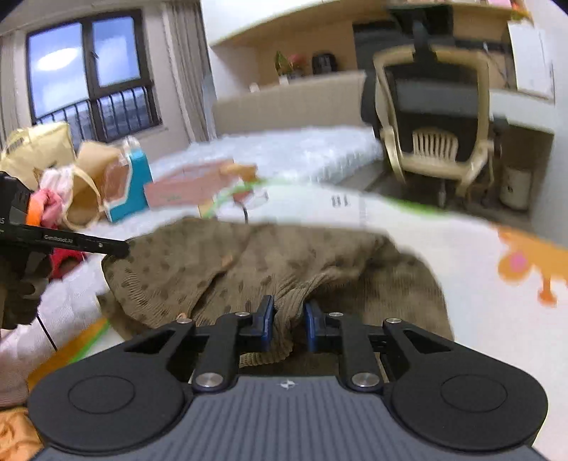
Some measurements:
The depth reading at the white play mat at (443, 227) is twelve inches.
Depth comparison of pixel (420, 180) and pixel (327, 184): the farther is pixel (420, 180).
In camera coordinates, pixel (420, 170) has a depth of thirty-six inches.
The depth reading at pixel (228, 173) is twenty-six inches.
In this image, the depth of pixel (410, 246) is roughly twelve inches.
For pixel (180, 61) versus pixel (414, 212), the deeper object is pixel (180, 61).
